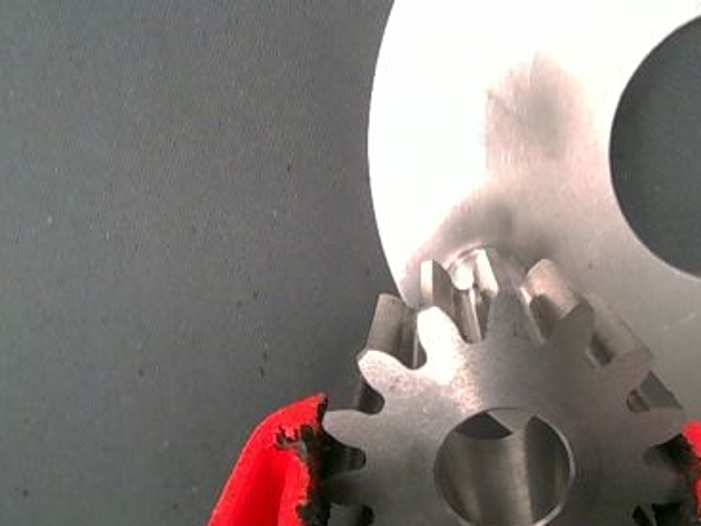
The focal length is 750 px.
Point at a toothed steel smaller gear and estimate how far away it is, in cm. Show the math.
Position in the image: (509, 343)
Edge pixels: (365, 382), (635, 510)
Size in the image = √((635 - 365)² + (510 - 382)²) = 299 px
True size ≈ 3.4 cm
Distance = focal length · true size / size in the image = 750 · 3.4 / 299 = 8.5 cm
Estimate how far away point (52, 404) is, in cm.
15.1
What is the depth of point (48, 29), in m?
0.135
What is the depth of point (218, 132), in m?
0.140
